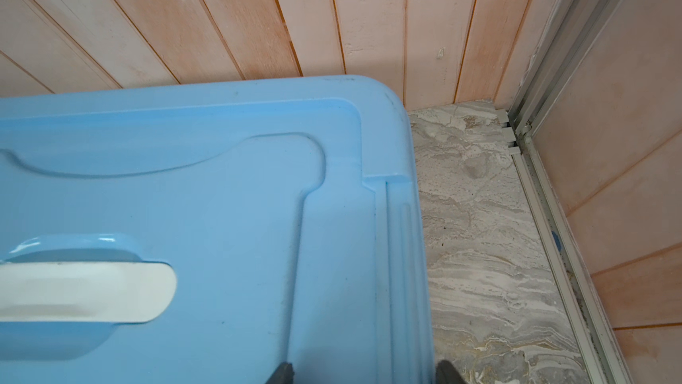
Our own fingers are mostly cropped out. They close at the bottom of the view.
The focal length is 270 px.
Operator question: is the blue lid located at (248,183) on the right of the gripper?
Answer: No
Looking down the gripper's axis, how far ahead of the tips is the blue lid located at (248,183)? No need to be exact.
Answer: 7 centimetres
